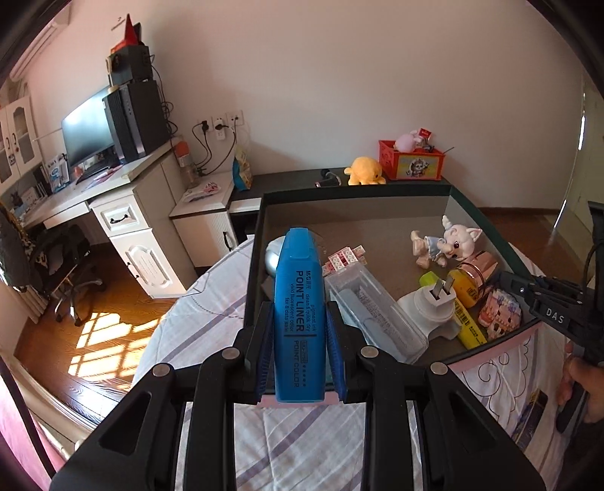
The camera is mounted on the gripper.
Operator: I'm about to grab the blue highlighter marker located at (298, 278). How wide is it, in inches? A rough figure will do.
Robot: The real width of the blue highlighter marker located at (298, 278) is roughly 1 inch.
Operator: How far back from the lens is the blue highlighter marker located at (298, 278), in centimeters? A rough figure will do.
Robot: Along the camera's viewing axis, the blue highlighter marker located at (298, 278) is 11 centimeters out.
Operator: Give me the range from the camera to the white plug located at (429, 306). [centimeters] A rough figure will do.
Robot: From the viewpoint of this photo, the white plug located at (429, 306) is 15 centimeters away.
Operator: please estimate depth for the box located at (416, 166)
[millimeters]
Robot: From the viewpoint of this photo, the box located at (416, 166) is 1051 millimeters away.
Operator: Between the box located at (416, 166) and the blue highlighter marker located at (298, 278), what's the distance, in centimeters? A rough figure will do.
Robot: The segment joining the box located at (416, 166) and the blue highlighter marker located at (298, 278) has a length of 121 centimeters.
